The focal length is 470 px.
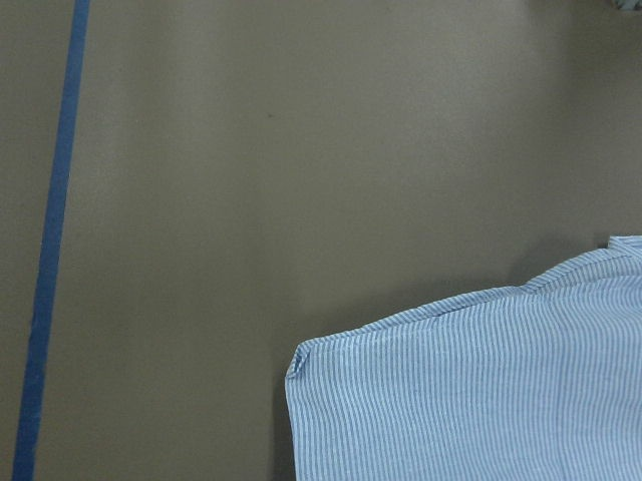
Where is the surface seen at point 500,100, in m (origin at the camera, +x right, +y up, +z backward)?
(0.116, 0.093, -0.302)

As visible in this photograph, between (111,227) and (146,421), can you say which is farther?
(111,227)

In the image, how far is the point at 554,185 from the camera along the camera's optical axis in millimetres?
287

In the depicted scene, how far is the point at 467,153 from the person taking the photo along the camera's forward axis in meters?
0.289

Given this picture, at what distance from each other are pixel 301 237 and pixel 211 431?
0.110 metres

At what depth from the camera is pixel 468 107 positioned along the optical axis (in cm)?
29.9

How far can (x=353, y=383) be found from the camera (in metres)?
0.229

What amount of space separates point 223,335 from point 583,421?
187 mm

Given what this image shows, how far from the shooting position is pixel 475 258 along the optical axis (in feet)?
0.883

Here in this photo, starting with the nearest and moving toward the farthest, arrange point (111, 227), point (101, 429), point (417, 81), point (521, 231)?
point (101, 429), point (111, 227), point (521, 231), point (417, 81)

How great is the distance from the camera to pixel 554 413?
0.758 ft

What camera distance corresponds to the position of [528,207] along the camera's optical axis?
0.281m

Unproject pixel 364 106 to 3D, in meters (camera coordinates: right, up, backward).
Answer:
(0.027, 0.086, -0.292)

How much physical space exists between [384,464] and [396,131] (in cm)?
18.8

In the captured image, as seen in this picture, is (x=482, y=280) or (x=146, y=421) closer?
(x=146, y=421)

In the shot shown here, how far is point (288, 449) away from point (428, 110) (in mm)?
214

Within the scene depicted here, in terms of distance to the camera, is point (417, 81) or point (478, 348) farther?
point (417, 81)

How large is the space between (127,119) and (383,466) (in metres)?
0.236

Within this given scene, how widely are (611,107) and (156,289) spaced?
12.12 inches

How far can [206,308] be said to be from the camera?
24.7cm

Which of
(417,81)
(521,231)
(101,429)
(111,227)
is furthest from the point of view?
(417,81)

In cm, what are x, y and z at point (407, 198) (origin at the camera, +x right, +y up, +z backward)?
(5.1, 2.6, -27.6)

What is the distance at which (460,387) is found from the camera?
23.0 centimetres
